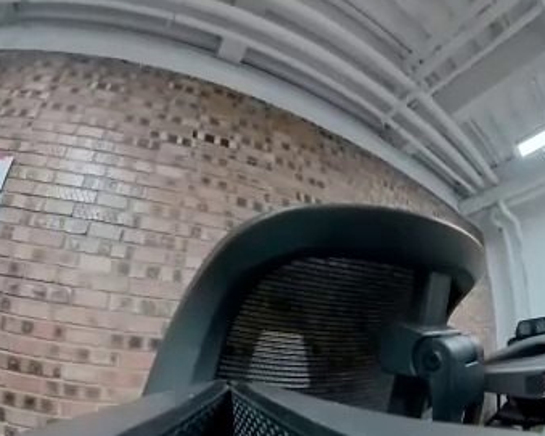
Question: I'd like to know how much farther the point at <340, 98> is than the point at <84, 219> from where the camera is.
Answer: about 112 centimetres

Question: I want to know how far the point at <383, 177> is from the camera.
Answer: about 177 centimetres

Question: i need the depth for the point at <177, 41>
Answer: about 131 centimetres

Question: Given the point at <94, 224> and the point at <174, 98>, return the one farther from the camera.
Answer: the point at <174, 98>

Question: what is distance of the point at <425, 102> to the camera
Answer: about 154 centimetres

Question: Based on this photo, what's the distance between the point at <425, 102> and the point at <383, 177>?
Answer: about 60 centimetres

